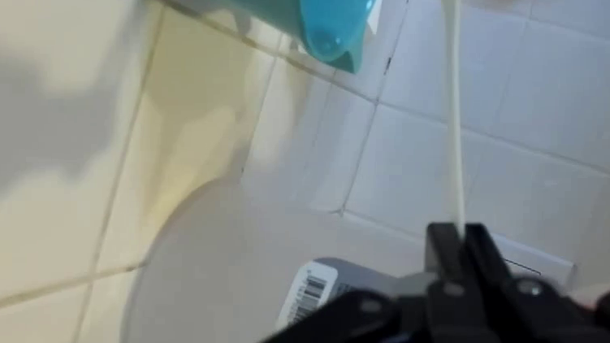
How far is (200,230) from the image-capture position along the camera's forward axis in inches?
11.31

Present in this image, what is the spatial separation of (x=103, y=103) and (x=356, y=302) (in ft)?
0.46

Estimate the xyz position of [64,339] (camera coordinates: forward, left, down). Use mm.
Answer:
(245, 96, 68)

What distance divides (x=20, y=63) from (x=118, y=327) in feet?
0.47

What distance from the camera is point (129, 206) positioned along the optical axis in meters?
0.26

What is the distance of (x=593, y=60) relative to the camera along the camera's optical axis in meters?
0.54

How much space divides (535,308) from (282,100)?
0.883 feet

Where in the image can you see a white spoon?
[452, 64]

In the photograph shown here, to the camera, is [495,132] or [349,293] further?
[495,132]

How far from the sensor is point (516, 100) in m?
0.56

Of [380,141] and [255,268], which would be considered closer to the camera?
[255,268]

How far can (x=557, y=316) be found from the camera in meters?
0.11

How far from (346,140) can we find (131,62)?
321 mm

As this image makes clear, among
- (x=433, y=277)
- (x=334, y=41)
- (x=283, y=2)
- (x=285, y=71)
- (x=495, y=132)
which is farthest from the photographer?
(x=495, y=132)

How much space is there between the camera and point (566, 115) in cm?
55.2

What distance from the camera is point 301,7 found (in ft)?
0.61

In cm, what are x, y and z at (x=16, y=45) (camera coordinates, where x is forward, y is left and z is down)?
(17.8, 8.1, -3.6)

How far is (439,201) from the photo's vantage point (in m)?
0.59
